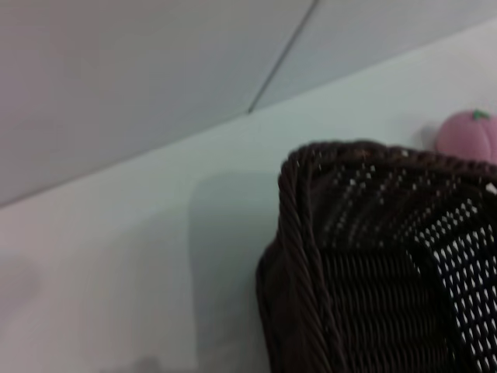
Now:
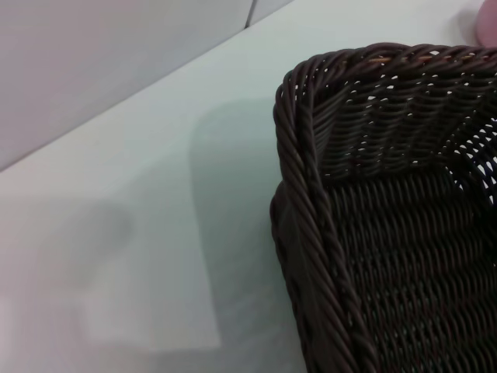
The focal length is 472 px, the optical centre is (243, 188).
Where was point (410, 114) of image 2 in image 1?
[381, 200]
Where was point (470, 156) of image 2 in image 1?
[428, 244]
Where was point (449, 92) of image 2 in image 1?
[414, 186]
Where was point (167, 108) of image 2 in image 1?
[176, 169]
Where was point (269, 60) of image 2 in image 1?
[265, 143]
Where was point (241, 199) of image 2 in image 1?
[232, 255]
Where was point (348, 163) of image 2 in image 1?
[326, 236]
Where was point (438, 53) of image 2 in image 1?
[408, 154]
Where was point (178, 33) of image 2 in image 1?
[199, 109]
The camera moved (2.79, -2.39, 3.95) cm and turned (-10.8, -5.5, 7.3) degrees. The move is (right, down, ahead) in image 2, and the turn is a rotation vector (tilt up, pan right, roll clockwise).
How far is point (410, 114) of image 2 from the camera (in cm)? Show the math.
Same point in image 1: (381, 200)
Lens distortion: small
Without the rotation = (381, 200) rotated by (10.8, 5.5, -7.3) degrees = (429, 88)
Shift in y = 88 − 114 = -26 px
Pixels from centre = 88 − 188 = -100 px
Depth = (focal length × move down − pixels from centre × move ahead) ÷ shift = (472 × (-2.39) − (-100) × 3.95) ÷ (-26) = (-1128.08 − (-395)) ÷ (-26) = -733.08 ÷ (-26) = 28.2 cm
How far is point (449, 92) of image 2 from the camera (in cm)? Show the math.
Same point in image 1: (414, 186)
Lens distortion: small
Without the rotation = (414, 186) rotated by (10.8, 5.5, -7.3) degrees = (464, 68)
Shift in y = 68 − 92 = -24 px
Pixels from centre = 68 − 188 = -120 px
Depth = (focal length × move down − pixels from centre × move ahead) ÷ shift = (472 × (-2.39) − (-120) × 3.95) ÷ (-24) = (-1128.08 − (-474)) ÷ (-24) = -654.08 ÷ (-24) = 27.3 cm
